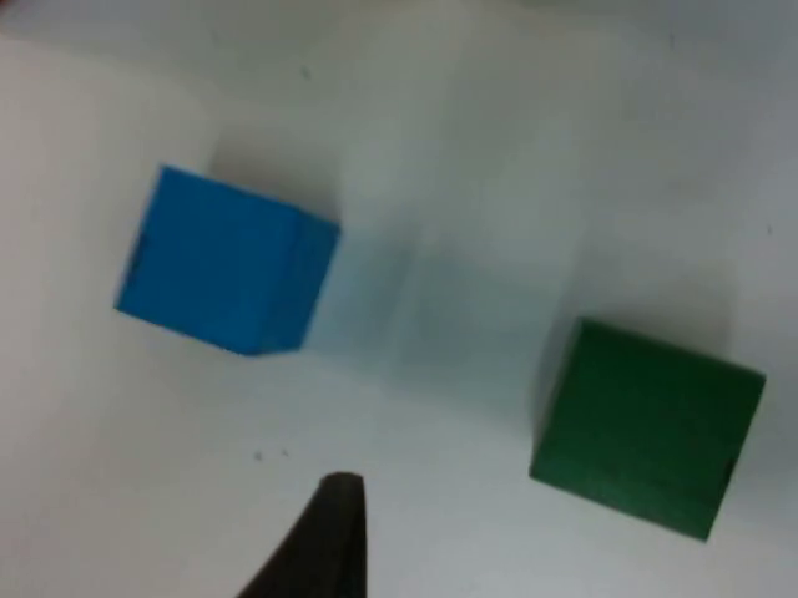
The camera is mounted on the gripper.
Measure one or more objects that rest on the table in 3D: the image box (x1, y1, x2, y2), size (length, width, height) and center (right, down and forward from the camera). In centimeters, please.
blue cube: [116, 167, 340, 355], [4.9, 4.7, 4.9], [-5.3, -1.0, 25.6] cm

